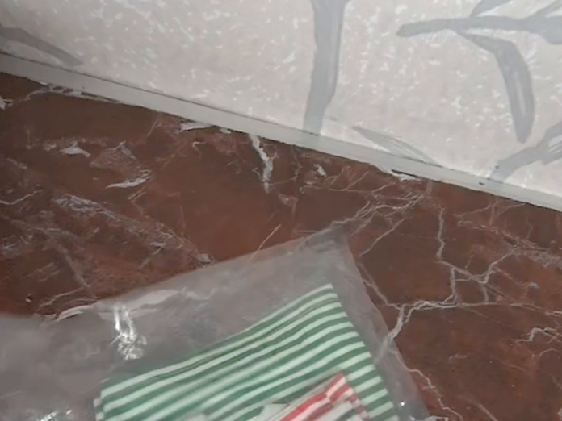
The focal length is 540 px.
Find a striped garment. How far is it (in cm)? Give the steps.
Position in the image: (270, 364)
Opposite edges: (102, 388), (370, 353)
Size in pixels = sqrt((370 - 102)^2 + (388 - 353)^2) = 270 px
Real size: about 19.7 cm
Depth = focal length * real size / size in pixels = 540 * 19.7 / 270 = 39.4 cm
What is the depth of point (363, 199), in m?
0.518
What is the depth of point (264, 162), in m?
0.521
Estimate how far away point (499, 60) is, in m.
0.474
